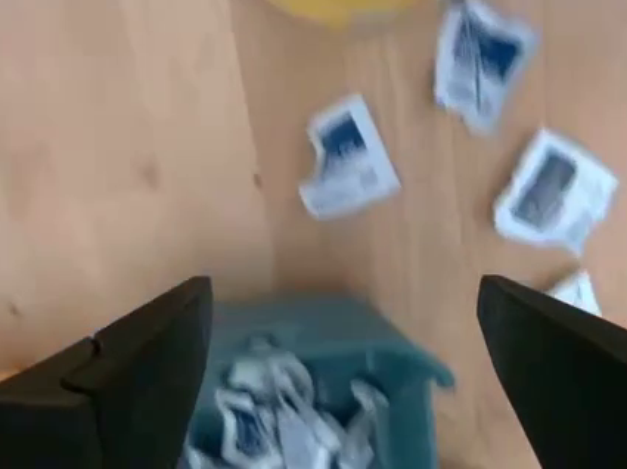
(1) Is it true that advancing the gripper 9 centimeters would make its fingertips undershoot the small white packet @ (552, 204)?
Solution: Yes
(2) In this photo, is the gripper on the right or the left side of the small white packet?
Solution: left
